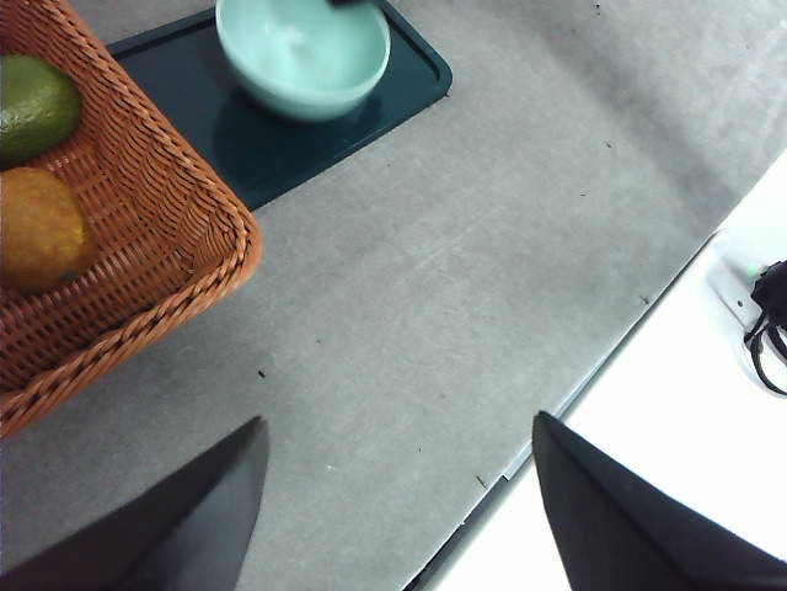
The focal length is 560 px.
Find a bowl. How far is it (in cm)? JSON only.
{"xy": [304, 51], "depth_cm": 45.0}
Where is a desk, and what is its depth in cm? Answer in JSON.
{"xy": [406, 272], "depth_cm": 41.5}
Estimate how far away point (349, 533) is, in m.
0.333
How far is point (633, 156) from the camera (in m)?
0.542
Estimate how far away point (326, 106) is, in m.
0.404
